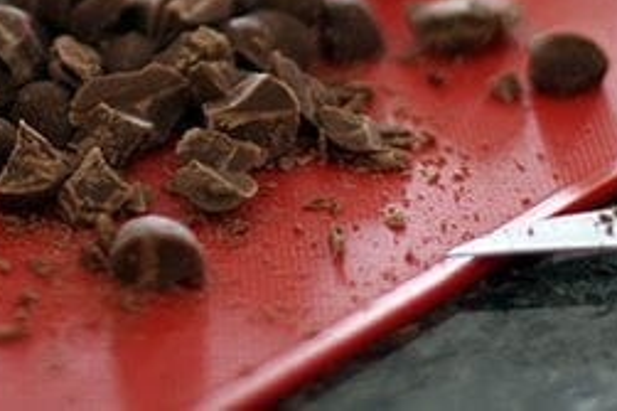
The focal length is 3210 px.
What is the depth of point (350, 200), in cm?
60.1
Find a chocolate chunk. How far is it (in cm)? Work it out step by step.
Location: (136, 97)
Opposite edges: (72, 99), (188, 94)
Span in the image = √((188 - 72)² + (99 - 94)²) = 116 px
Physical span ≈ 2.2 cm
Distance from the camera = focal length · physical span / span in the image = 3210 · 2.2 / 116 = 60.9 cm
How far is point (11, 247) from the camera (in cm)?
58.5
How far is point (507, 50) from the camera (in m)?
0.653
